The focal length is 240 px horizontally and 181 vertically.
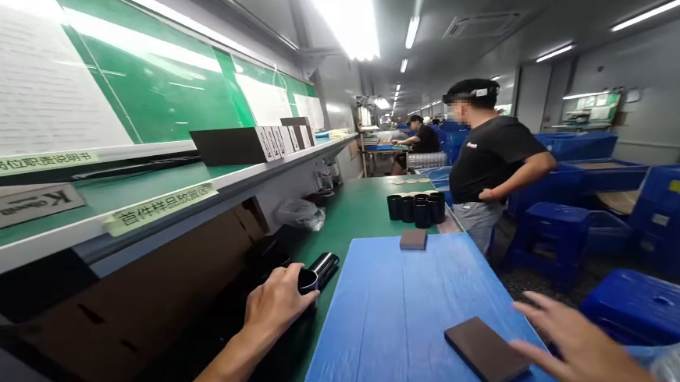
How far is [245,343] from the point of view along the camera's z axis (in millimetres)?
317

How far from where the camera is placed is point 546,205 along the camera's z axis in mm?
1401

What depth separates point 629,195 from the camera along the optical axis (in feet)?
7.335

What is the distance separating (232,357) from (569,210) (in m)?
1.891

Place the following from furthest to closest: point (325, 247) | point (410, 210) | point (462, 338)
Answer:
point (410, 210), point (325, 247), point (462, 338)

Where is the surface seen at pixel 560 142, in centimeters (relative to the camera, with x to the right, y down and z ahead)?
(239.3, -71.5, 226.6)

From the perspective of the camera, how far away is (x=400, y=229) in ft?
2.679

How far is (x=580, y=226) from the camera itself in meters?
1.279

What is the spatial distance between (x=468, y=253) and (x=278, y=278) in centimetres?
47.6

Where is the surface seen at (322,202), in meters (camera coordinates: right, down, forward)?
(-0.076, 0.075, 1.173)

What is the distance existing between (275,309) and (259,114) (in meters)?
0.834

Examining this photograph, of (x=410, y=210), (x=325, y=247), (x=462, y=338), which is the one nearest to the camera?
(x=462, y=338)

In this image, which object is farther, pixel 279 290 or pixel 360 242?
pixel 360 242

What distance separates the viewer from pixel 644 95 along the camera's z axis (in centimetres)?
360.7

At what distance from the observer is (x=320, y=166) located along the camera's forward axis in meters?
1.404

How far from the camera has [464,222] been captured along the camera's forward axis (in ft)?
3.849

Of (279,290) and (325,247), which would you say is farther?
(325,247)

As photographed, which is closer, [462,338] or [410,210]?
[462,338]

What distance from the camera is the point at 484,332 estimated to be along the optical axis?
34.0cm

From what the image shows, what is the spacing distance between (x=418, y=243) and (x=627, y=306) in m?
0.788

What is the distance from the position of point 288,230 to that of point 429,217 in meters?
0.501

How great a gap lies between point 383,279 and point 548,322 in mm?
344

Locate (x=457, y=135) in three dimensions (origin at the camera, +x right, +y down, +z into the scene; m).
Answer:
(2.442, -1.555, 4.741)
